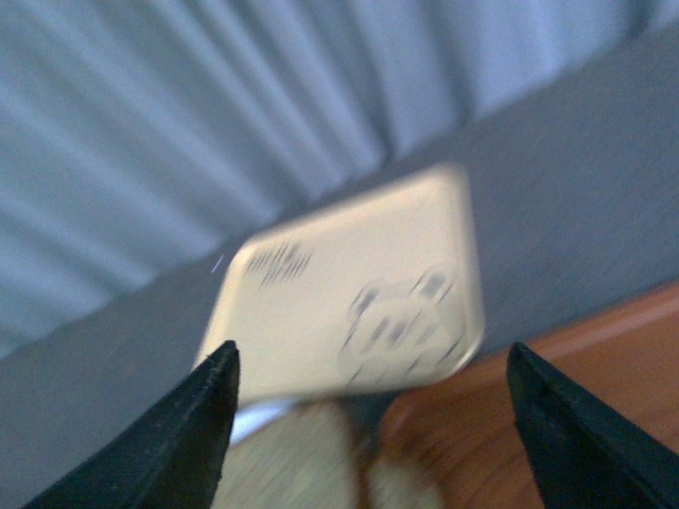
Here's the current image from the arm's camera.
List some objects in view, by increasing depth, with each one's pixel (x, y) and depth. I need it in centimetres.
beige plastic lid: [379, 290], 39.8 cm
blue-gray curtain: [138, 138], 50.6 cm

